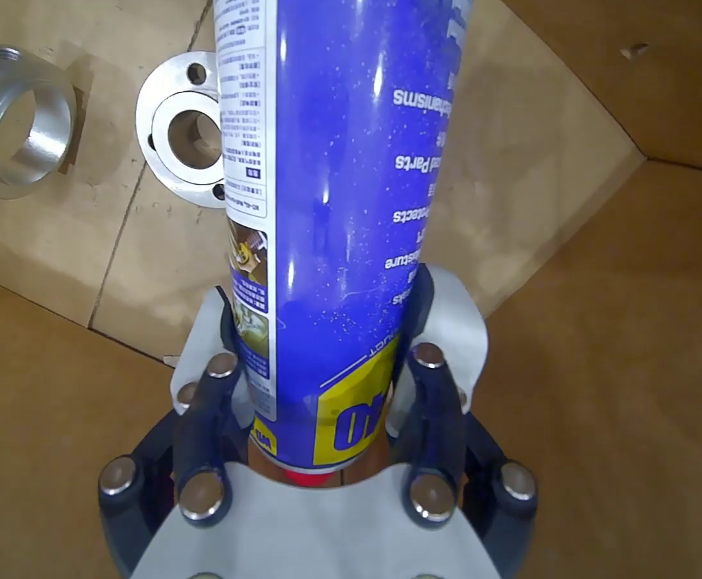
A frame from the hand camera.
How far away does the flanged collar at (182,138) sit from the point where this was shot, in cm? Roughly 12.0 centimeters.
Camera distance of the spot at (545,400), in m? Estimated at 0.126 meters.
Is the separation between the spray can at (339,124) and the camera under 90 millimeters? yes
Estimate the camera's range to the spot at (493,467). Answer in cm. Roughly 7.4 centimeters from the viewpoint.
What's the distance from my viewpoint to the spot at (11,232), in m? Maybe 0.132 meters.
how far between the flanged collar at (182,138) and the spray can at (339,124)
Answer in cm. Close to 9.4 centimeters.
